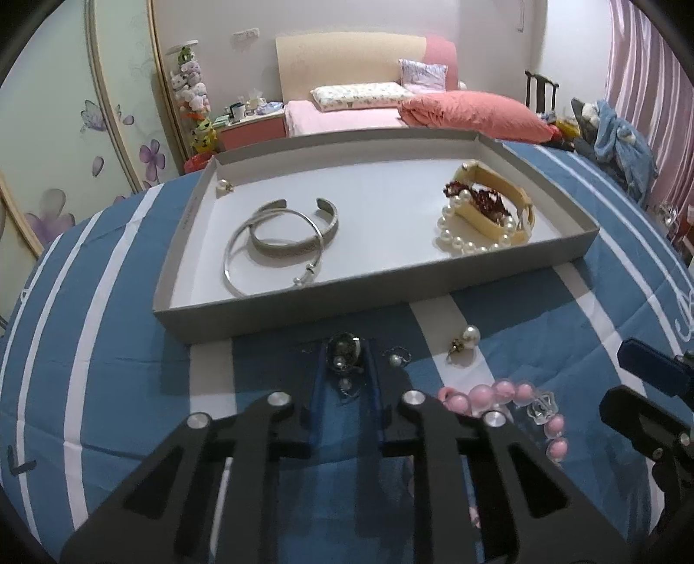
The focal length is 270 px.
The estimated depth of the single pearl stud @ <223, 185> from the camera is 9.4 in.
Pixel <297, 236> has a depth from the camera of 7.4 in.
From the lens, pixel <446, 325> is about 5.5 in away.
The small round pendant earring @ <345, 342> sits 4.9 in from the camera.
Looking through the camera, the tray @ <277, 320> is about 5.2 in away.
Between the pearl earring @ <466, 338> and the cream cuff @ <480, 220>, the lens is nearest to the pearl earring.
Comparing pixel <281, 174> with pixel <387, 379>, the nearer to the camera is pixel <387, 379>.
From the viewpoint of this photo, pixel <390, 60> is 58.6 in away.
